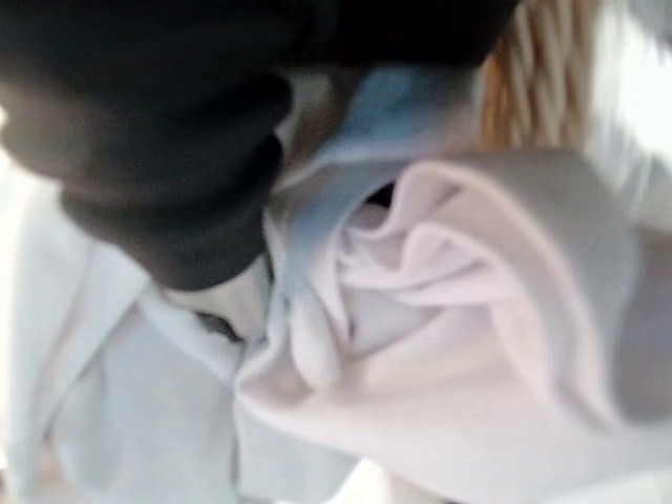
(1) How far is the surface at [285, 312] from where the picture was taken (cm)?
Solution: 9.6 centimetres.
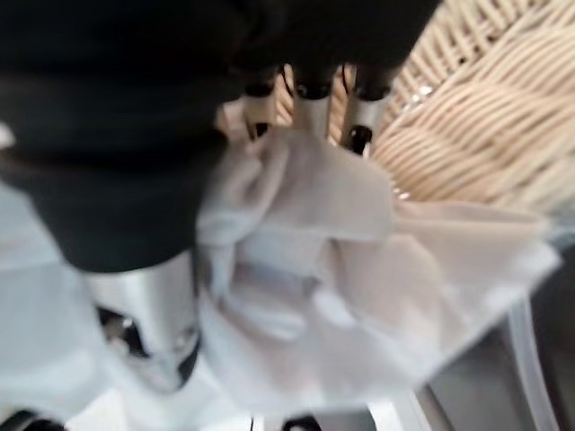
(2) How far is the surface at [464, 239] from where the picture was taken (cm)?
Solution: 11.9 centimetres.
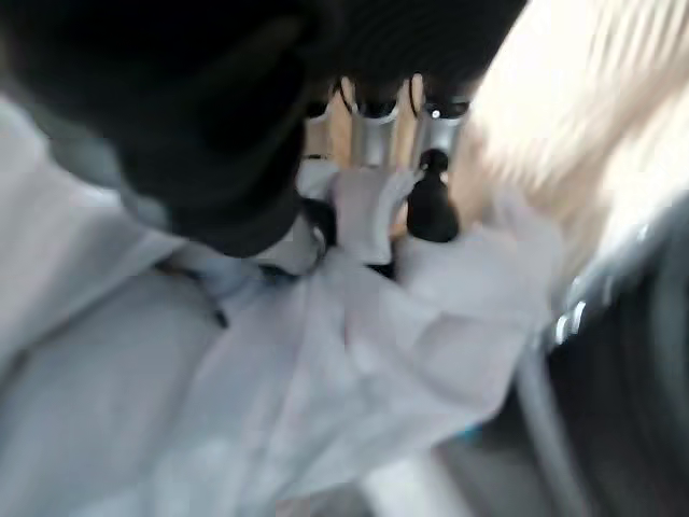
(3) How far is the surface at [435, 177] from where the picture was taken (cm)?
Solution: 11.5 centimetres.
